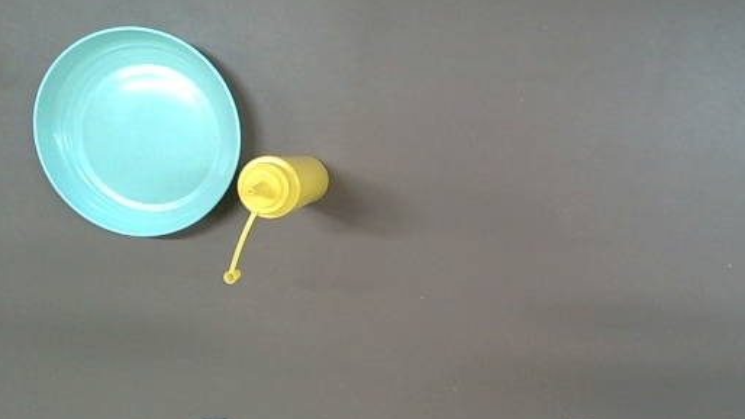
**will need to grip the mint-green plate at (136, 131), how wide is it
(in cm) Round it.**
Maybe 20 centimetres.

